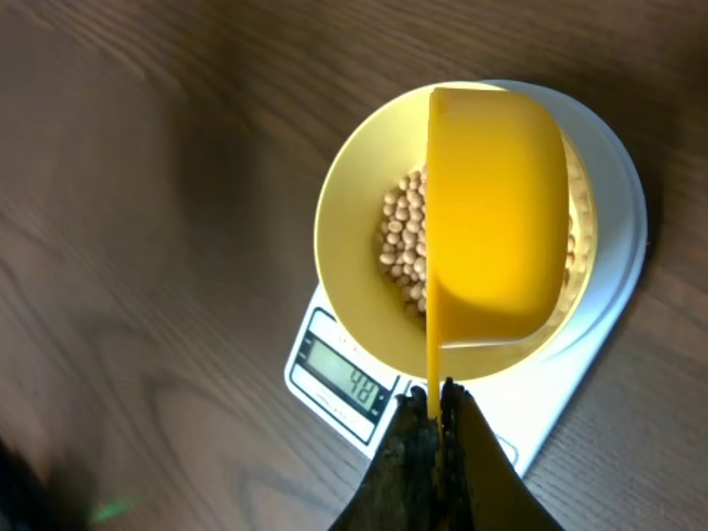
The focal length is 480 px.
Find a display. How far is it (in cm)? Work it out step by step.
Location: (350, 381)
Edge pixels: (310, 348), (374, 399)
Apparent size = √((374 − 310)² + (399 − 348)²) = 82 px
Physical size ≈ 5.0 cm
Depth = focal length × physical size / apparent size = 480 × 5.0 / 82 = 29.3 cm
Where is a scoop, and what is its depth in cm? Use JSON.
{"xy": [497, 183], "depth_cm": 9.8}
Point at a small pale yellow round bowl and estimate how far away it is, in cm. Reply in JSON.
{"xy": [384, 149], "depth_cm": 21.7}
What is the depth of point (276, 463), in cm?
32.0
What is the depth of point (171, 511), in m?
0.359
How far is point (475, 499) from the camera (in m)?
0.059
